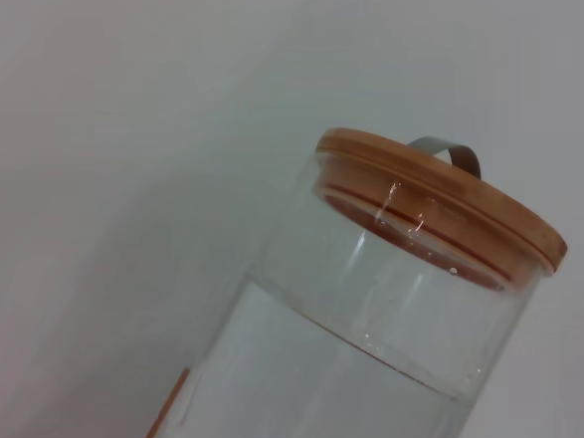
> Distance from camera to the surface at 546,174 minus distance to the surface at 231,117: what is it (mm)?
145 millimetres
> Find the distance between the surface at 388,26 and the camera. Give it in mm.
468 millimetres
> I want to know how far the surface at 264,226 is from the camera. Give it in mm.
464 millimetres
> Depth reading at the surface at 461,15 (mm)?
491 millimetres
